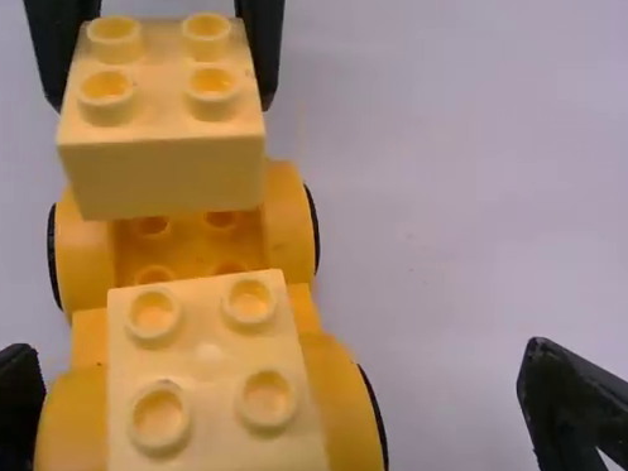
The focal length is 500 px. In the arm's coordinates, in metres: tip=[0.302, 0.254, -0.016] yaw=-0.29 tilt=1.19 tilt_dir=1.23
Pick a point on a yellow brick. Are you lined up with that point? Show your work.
Yellow brick: pixel (211, 405)
Going straight down, the gripper lands at: (279, 369)
Error right in the picture: about -0.012 m
Error up in the picture: about -0.012 m
Picture right, in the arm's axes = (cos(yaw), sin(yaw)) = (cos(-0.29), sin(-0.29)) = (0.958, -0.286)
Picture up, in the arm's axes = (-sin(yaw), cos(yaw)) = (0.286, 0.958)
Move = error right * picture right + error up * picture up = -0.012 * (0.958, -0.286) + (-0.012) * (0.286, 0.958) = (-0.015, -0.008) m
Target = tip + move = (0.302, 0.254) + (-0.015, -0.008) = (0.287, 0.246) m
Length of the move = sqrt((-0.015)^2 + (-0.008)^2) = 0.017 m
Lined up (within 0.02 m)? 0.017 < 0.02, so yes
